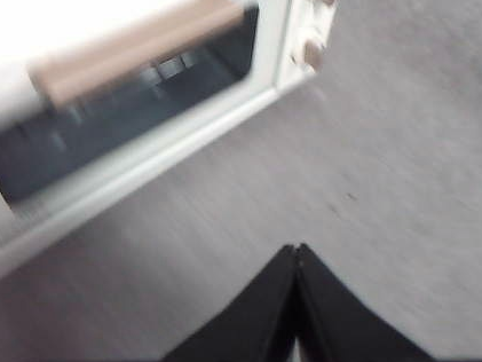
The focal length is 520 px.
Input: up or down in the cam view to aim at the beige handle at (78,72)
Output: To line up on the beige handle, the camera view shows the gripper should go up.
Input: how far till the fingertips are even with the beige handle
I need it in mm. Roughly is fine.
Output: The axial distance from the jaws to the beige handle is 182 millimeters.
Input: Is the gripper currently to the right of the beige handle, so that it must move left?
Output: yes
